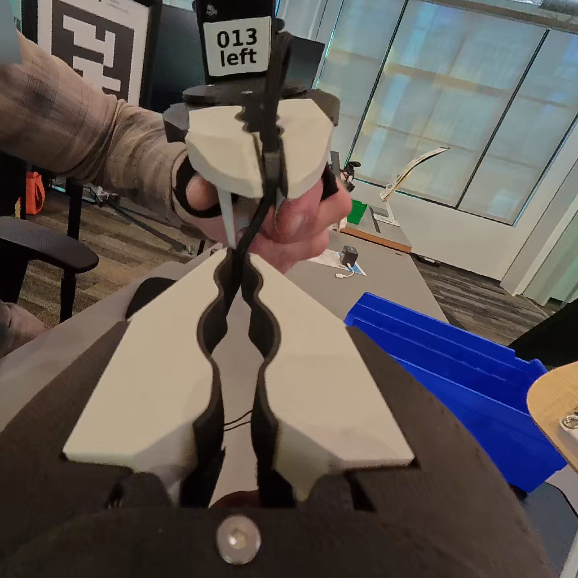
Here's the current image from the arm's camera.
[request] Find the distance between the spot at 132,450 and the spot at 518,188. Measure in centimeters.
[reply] 577.8 centimeters.
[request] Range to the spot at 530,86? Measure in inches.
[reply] 181.5 inches.
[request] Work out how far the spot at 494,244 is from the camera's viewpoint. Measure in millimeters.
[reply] 5126 millimeters.
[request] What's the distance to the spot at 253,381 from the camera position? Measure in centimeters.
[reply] 49.8 centimeters.
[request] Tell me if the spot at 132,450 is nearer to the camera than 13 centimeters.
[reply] Yes.
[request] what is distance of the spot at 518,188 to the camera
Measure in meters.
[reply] 4.966 meters.
